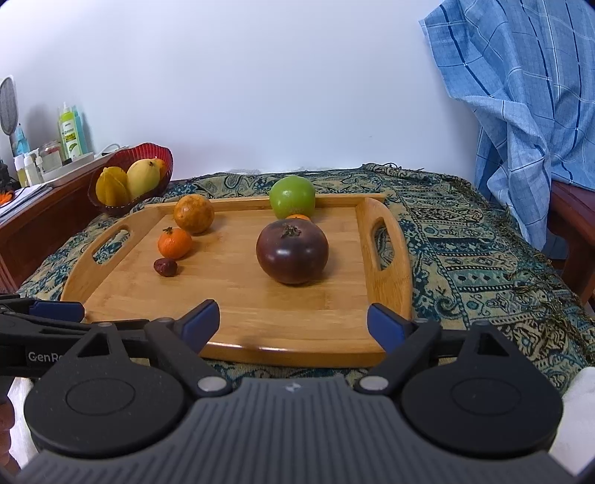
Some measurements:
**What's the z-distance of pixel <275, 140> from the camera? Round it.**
~68 centimetres.

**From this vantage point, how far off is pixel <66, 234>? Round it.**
~48 centimetres.

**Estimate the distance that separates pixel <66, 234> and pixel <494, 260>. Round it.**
~79 centimetres.

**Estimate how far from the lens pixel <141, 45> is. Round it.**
~56 centimetres.

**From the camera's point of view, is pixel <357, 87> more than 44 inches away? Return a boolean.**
False

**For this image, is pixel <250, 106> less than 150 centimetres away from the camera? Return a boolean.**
True

